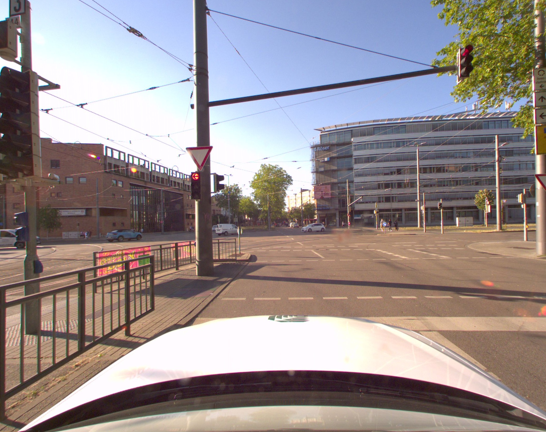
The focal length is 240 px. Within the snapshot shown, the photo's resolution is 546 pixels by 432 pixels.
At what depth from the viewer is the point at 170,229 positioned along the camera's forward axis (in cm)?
7368

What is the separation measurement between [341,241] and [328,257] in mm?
8593

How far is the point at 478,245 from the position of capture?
14272 mm

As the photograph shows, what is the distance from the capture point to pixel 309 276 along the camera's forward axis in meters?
6.97

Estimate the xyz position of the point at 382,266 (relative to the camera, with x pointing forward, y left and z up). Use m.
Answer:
(8.24, -3.83, -1.73)

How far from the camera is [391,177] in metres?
57.4

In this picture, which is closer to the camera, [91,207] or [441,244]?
[441,244]

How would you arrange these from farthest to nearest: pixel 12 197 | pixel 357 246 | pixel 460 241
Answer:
1. pixel 12 197
2. pixel 460 241
3. pixel 357 246

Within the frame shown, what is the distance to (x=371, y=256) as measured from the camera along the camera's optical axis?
10.7 m

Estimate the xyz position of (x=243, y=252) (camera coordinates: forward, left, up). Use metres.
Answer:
(13.84, 1.62, -2.02)

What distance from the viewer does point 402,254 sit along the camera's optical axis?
37.2 feet

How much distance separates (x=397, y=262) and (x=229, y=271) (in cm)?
628

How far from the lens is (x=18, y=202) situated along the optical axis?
53.8 m

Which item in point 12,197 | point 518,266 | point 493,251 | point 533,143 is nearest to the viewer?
point 518,266

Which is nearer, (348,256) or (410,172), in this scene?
(348,256)

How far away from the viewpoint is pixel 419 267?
795 cm

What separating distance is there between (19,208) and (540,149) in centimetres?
8262

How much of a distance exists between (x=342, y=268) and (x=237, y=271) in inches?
138

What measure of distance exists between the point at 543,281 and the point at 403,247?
822 cm

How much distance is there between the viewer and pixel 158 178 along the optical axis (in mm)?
74747

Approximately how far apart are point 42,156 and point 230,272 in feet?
18.1

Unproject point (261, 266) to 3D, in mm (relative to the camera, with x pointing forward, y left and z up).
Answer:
(8904, 409, -1825)

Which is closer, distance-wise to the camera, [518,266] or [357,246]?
[518,266]
